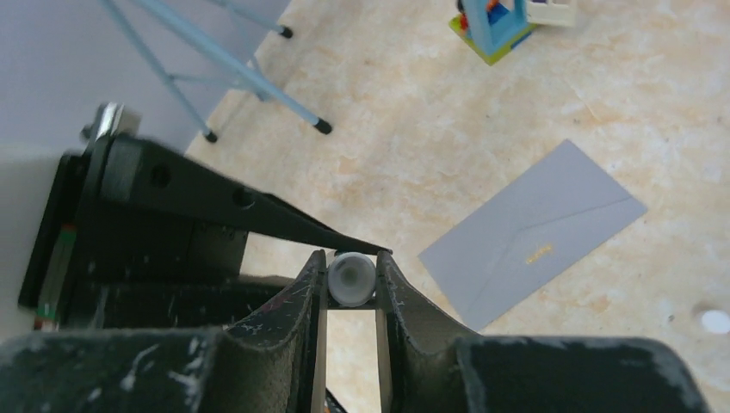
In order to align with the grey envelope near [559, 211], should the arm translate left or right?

right

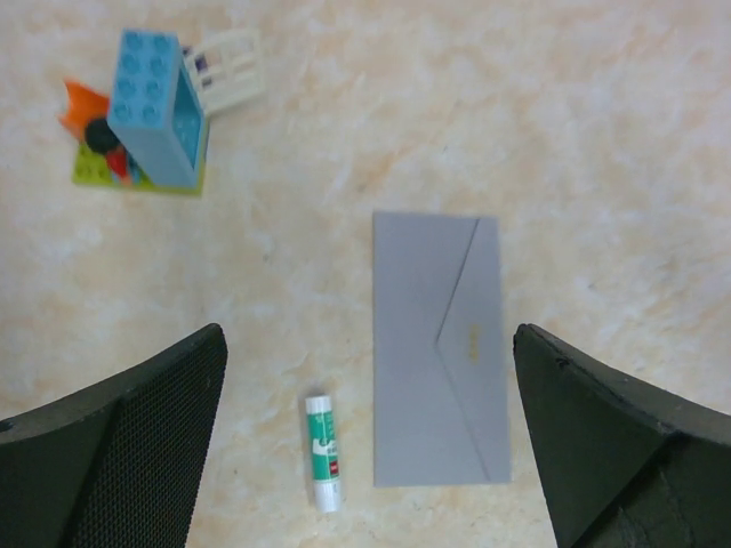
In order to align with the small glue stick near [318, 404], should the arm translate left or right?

left

